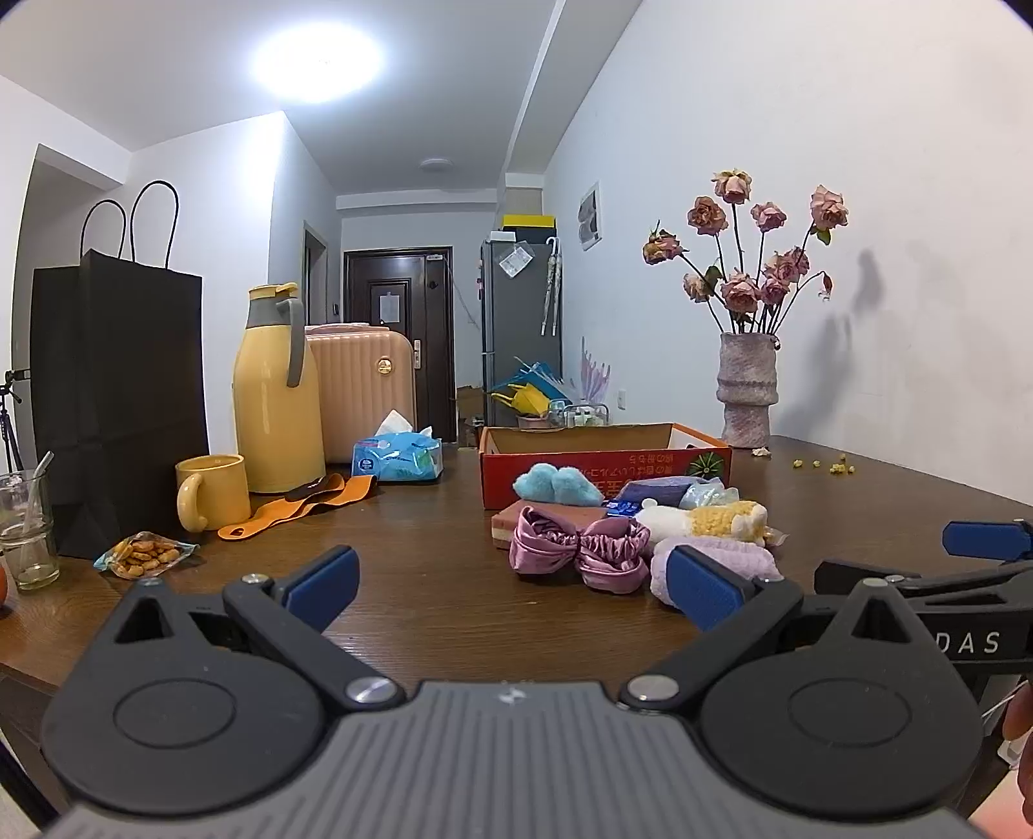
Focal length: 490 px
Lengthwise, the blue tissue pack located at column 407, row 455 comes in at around 13.7 cm.
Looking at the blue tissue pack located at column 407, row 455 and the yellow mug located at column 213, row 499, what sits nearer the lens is the yellow mug.
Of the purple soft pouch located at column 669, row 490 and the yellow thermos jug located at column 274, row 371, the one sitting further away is the yellow thermos jug.
